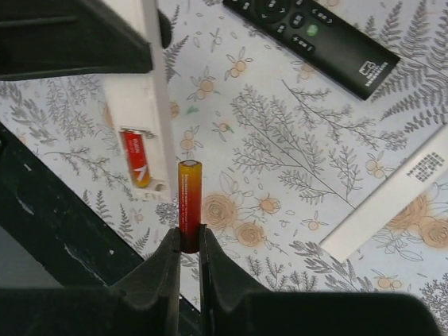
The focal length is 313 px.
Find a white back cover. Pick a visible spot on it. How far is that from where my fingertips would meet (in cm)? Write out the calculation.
Where the fingertips would meet: pixel (191, 234), depth: about 14.9 cm
White back cover: pixel (392, 199), depth: about 28.0 cm
Forward = object depth - fingertip depth = 28.0 - 14.9 = 13.1 cm
Right of the fingertips: about 18.1 cm
Down from the fingertips: about -1.5 cm
Straight-line distance = sqrt(forward^2 + right^2 + down^2) = sqrt(13.1^2 + 18.1^2 + (-1.5)^2) = 22.4 cm
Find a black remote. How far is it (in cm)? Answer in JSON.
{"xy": [313, 36], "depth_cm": 25.5}
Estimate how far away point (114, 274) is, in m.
0.39
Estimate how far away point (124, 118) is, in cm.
17.3
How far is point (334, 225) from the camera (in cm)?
30.4
